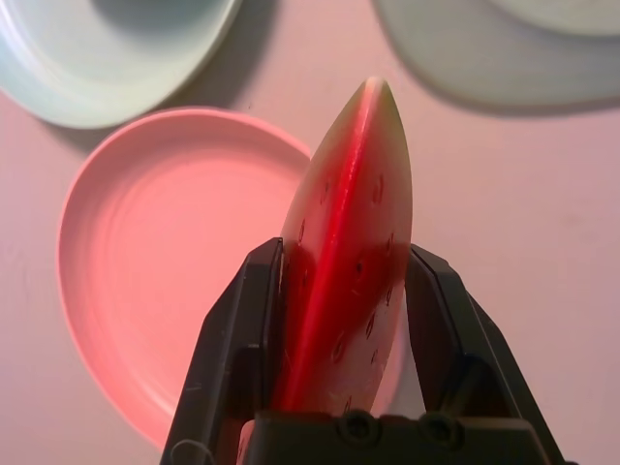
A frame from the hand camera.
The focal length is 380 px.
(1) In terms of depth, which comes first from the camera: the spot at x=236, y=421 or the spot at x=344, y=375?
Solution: The spot at x=236, y=421.
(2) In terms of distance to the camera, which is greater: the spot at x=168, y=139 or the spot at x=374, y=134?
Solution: The spot at x=168, y=139.
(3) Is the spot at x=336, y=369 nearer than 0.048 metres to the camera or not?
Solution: No.
